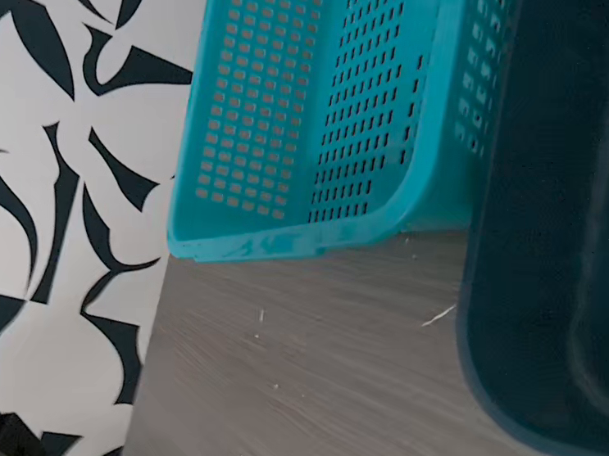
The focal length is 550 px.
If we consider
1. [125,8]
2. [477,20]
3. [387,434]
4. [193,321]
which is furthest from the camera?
[125,8]

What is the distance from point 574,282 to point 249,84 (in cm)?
29.2

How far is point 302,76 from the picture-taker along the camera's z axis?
0.50 m

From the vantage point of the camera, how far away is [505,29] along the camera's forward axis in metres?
0.28

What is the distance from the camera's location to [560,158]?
28.5 centimetres

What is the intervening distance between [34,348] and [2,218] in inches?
6.34

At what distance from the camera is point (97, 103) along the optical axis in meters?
0.69

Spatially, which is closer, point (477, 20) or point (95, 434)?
point (477, 20)

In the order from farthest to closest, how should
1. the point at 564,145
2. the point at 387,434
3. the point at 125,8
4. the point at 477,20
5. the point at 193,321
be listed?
the point at 125,8, the point at 193,321, the point at 387,434, the point at 564,145, the point at 477,20

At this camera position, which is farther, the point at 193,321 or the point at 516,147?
the point at 193,321

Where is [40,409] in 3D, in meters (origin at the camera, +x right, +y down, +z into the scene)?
(-0.357, 0.226, 0.667)

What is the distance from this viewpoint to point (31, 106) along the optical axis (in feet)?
2.11

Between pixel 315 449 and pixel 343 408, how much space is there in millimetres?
40

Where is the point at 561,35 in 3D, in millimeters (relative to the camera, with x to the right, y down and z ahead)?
(108, -75, 287)

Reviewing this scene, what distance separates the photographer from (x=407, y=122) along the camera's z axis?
0.42m

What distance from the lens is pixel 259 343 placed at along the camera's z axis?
1.650 ft

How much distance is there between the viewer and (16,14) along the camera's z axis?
62.7 centimetres

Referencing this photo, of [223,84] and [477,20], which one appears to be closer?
[477,20]

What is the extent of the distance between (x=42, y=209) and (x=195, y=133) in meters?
0.32

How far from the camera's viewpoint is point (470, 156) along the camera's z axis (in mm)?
263

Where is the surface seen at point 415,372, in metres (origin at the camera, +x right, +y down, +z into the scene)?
(0.067, 0.086, 0.355)

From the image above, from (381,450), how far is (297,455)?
88mm

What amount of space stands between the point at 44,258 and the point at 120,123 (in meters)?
0.19
